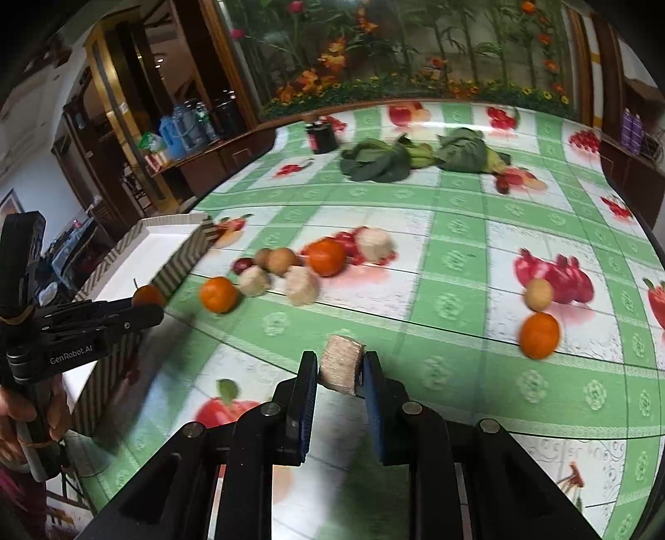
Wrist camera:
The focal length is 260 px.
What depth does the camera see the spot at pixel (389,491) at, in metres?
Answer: Approx. 0.106m.
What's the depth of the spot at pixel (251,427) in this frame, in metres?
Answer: Approx. 0.070m.
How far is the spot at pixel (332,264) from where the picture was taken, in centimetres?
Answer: Approx. 21.0cm.
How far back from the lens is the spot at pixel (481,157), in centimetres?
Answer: Approx. 26.8cm.
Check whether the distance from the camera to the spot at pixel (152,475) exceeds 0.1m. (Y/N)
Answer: N.
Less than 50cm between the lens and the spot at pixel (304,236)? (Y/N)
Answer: Y.
